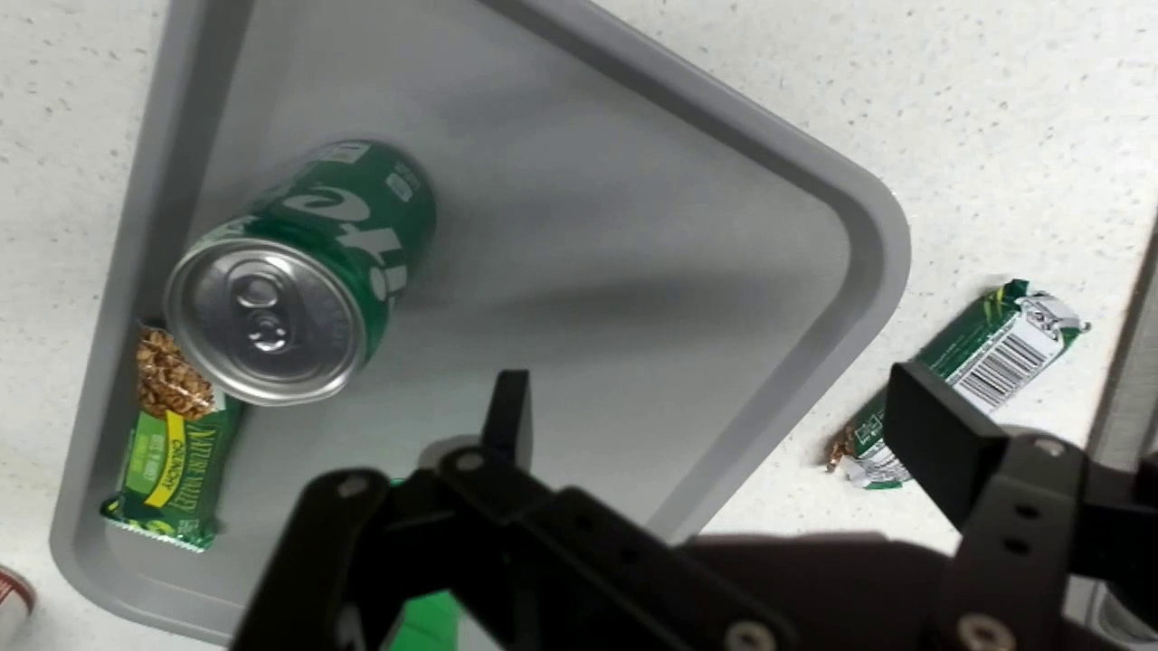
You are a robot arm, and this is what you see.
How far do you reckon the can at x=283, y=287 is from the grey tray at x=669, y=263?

16.7 centimetres.

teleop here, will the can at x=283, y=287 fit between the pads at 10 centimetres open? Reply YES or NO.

YES.

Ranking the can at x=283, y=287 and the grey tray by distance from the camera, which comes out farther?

The grey tray.

